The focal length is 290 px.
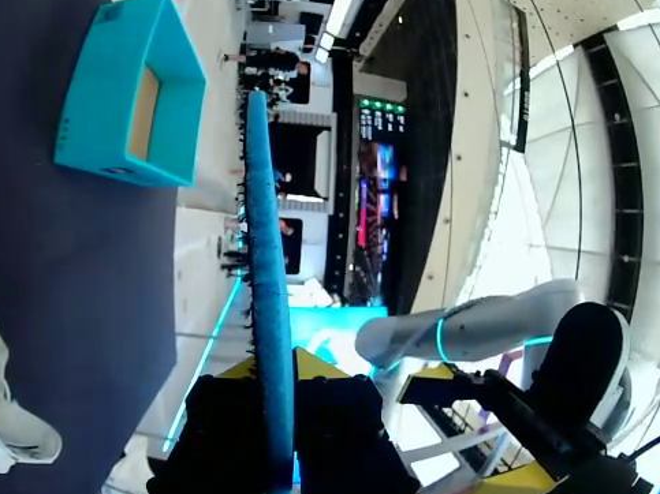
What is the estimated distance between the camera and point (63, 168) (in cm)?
28.8

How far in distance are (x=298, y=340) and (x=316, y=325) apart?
0.443ft

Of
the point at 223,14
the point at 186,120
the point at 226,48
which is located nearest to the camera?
the point at 186,120

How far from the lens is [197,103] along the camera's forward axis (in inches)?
24.30

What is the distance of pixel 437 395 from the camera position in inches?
6.45

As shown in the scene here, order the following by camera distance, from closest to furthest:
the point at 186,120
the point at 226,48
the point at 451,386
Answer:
1. the point at 451,386
2. the point at 186,120
3. the point at 226,48

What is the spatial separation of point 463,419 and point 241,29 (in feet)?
30.267

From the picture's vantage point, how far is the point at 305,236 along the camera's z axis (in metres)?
7.761

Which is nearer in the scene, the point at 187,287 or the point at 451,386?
the point at 451,386

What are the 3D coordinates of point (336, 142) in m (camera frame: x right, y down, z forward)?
(0.235, -2.783, 7.406)

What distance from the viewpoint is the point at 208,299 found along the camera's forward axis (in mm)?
5082

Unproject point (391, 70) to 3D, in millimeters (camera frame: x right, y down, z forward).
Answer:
(1888, -4857, 6871)

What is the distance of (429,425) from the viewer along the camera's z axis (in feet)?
10.205

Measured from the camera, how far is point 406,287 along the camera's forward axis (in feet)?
23.048

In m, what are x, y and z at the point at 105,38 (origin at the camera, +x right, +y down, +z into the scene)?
(-0.326, -0.323, 0.251)

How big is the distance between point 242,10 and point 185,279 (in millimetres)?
5666

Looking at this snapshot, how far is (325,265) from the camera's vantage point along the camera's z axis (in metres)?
7.829

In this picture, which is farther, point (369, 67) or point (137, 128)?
point (369, 67)

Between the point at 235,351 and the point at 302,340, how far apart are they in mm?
4241

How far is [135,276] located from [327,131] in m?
7.446

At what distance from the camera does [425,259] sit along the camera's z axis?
254.20 inches

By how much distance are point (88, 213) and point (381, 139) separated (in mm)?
7571

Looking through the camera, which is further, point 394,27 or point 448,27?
point 394,27
